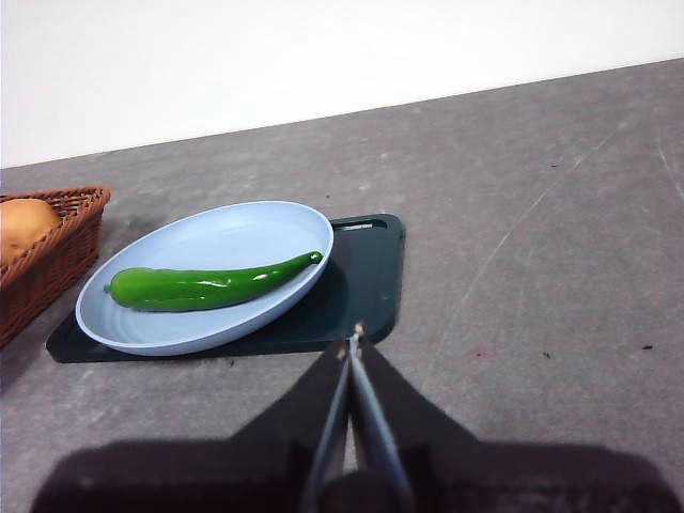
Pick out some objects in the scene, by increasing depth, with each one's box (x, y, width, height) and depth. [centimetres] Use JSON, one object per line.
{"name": "green chili pepper", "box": [105, 251, 218, 61], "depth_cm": 35.8}
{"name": "black tray", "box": [47, 214, 357, 149], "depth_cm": 36.6}
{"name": "brown wicker basket", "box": [0, 186, 110, 161], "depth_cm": 39.1}
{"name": "light blue plate", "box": [75, 201, 258, 155], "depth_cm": 44.8}

